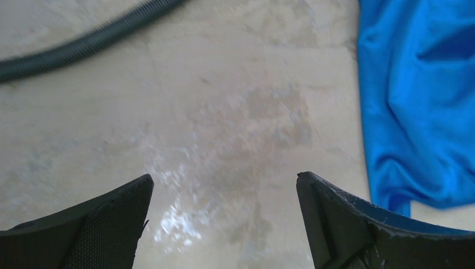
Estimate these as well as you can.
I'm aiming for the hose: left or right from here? Left
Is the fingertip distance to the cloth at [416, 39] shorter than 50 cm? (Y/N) Y
